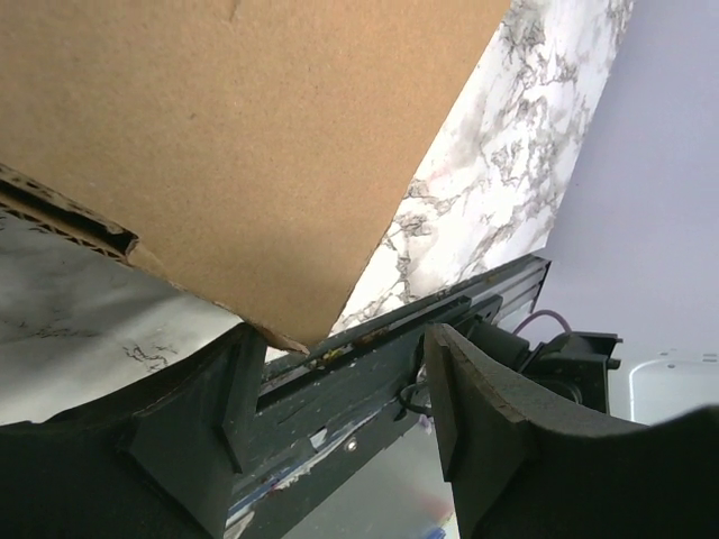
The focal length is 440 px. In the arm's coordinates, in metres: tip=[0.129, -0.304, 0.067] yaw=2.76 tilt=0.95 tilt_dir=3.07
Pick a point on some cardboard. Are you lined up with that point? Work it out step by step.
Cardboard: pixel (230, 146)
Where the gripper would land, going straight down: (234, 272)
Error right in the picture ≈ -0.038 m
Error up in the picture ≈ 0.076 m
Picture right, in the arm's axes = (cos(yaw), sin(yaw)) = (cos(2.76), sin(2.76)) = (-0.928, 0.372)
Picture up, in the arm's axes = (-sin(yaw), cos(yaw)) = (-0.372, -0.928)
Move = error right × picture right + error up × picture up = -0.038 × (-0.928, 0.372) + 0.076 × (-0.372, -0.928) = (0.007, -0.085) m
Goal = tip + move = (0.129, -0.304) + (0.007, -0.085) = (0.136, -0.389) m
Distance to move = √(0.007² + (-0.085)²) = 0.085 m
Lined up (within 0.02 m)? 0.085 ≥ 0.02, so no
